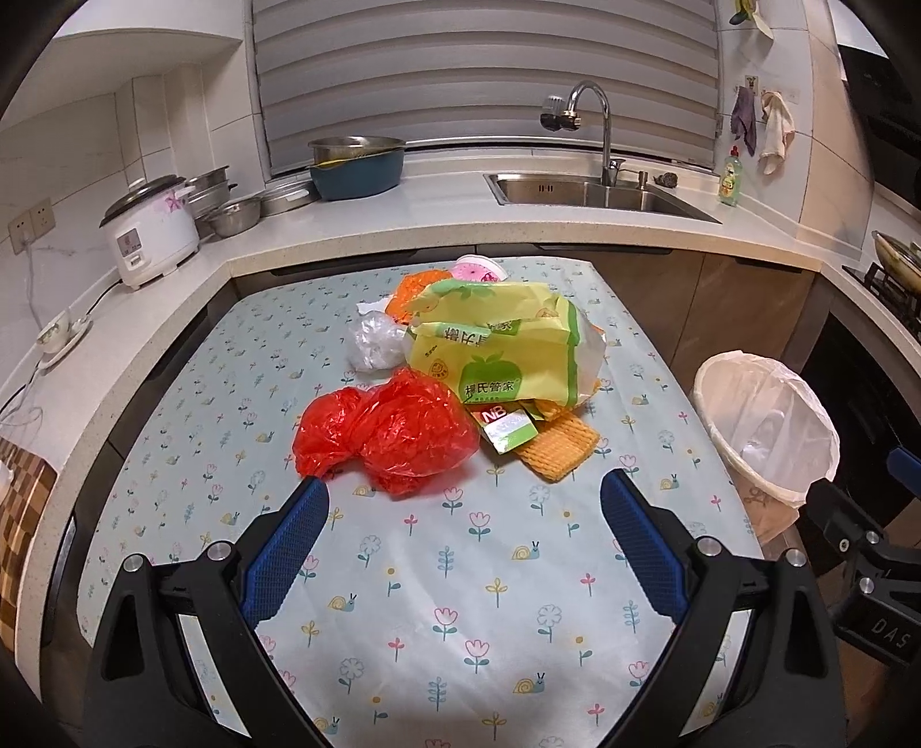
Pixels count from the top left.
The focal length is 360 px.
The yellow-green bag located at 497,341: how wide?
Answer:
Roughly 9.2 cm
Figure out the length of the yellow-green bag located at 497,341.
Answer:
Roughly 15.4 cm
How much is the distance from the pale blue patterned cloth located at 481,609 to the red plastic bag located at 410,430?
Answer:
Roughly 13.4 cm
